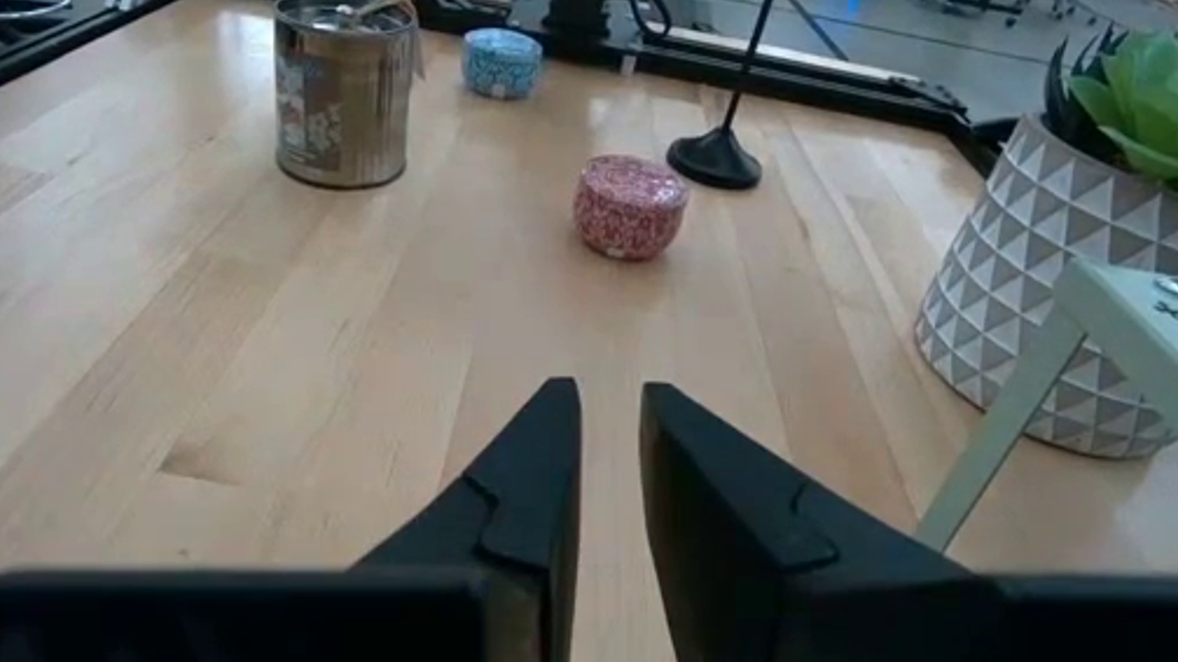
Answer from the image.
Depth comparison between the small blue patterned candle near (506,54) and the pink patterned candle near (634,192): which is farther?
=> Probably the small blue patterned candle.
